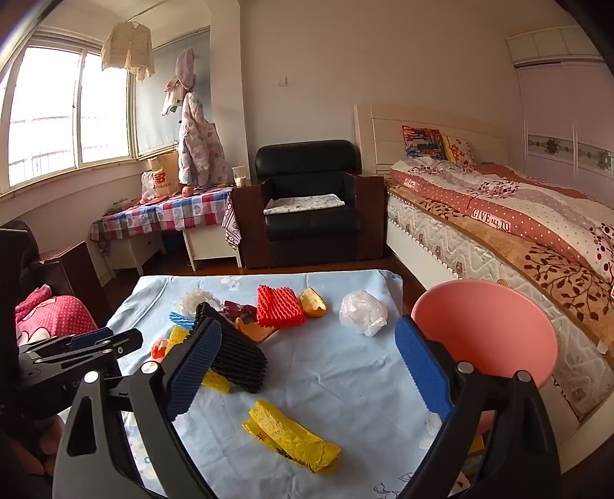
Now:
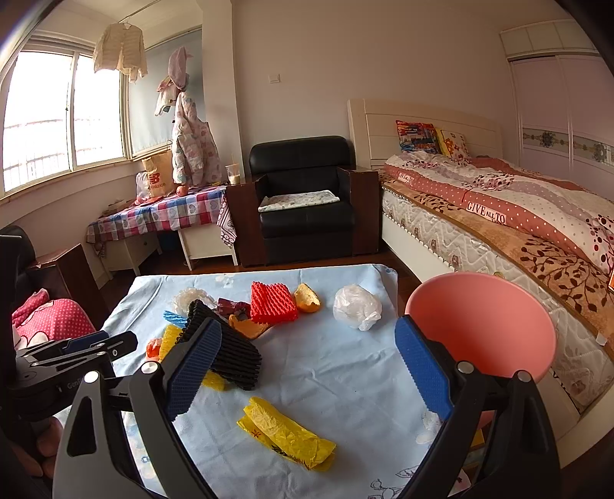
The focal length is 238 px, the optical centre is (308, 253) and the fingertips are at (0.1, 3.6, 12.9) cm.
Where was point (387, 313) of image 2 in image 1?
[392, 319]
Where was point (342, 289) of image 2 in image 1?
[349, 294]
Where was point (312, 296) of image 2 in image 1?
[318, 300]
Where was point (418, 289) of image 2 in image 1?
[423, 296]
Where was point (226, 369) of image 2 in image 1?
[232, 372]
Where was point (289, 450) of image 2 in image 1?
[294, 453]
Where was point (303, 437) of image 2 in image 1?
[309, 441]
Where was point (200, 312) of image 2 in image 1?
[207, 314]
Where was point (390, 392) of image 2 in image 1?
[394, 397]
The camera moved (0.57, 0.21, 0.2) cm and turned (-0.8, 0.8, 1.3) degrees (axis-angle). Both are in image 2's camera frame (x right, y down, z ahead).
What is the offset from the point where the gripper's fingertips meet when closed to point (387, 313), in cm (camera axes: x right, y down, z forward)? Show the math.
Match in image 1: (392, 319)
Lens distortion: small
With the camera's turn undone = (392, 319) rotated by (0.8, -0.8, -1.3) degrees = (389, 313)
Shift in x = 389 - 387 = 2 px, too small to triangulate
Depth ≈ 30.4 cm
Right of the camera ≈ 10.8 cm
Down from the camera ≈ 8.2 cm
From the fingertips = (right, down, depth) - fingertips = (10.8, 8.2, 30.4) - (0.1, 3.6, 12.9) = (10.7, 4.6, 17.5) cm
Would the fingertips close on that exact spot? no
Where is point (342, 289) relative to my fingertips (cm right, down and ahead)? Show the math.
Match in image 1: (349, 294)
Lens distortion: small
With the camera's turn undone = (349, 294) rotated by (0.8, -0.8, -1.3) degrees = (346, 290)
Shift in x = 346 - 342 = 4 px, too small to triangulate
Depth ≈ 30.2 cm
Right of the camera ≈ 4.5 cm
Down from the camera ≈ 4.6 cm
From the fingertips = (right, down, depth) - fingertips = (4.5, 4.6, 30.2) - (0.1, 3.6, 12.9) = (4.4, 1.0, 17.3) cm
Would the fingertips close on that exact spot? no
